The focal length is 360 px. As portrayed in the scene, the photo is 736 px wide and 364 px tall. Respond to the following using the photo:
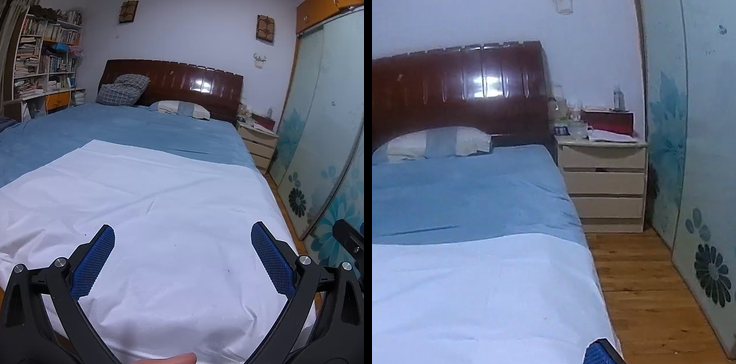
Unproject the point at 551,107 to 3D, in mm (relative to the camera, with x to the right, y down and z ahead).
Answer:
(-1, -433, 2061)

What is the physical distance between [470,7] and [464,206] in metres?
1.571

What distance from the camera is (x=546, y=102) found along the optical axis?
6.649 ft

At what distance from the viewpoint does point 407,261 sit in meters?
0.611

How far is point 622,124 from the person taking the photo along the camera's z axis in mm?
2041

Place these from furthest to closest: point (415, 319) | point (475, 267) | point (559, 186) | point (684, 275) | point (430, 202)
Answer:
point (684, 275) → point (559, 186) → point (430, 202) → point (475, 267) → point (415, 319)

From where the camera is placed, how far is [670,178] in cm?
179.1

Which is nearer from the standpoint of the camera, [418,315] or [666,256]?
[418,315]

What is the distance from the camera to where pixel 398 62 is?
195.6 centimetres

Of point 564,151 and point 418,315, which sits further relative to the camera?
point 564,151

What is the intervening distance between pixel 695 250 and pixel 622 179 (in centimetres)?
60.3

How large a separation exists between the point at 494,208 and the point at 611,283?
78.2 centimetres

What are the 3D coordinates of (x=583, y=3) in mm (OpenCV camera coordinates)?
(257, -1107, 2042)

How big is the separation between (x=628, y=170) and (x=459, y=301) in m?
1.556

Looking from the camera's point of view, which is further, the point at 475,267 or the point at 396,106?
the point at 396,106

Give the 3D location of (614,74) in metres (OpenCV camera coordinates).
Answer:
(0.405, -0.669, 2.151)

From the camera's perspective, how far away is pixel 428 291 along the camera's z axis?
1.606 ft

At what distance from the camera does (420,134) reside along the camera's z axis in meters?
1.843

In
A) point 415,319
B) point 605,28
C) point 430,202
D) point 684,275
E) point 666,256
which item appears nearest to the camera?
point 415,319

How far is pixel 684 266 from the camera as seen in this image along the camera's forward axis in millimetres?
1528

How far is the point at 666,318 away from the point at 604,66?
4.889 feet

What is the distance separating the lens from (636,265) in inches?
64.51

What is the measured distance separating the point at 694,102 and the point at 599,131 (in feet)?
2.151
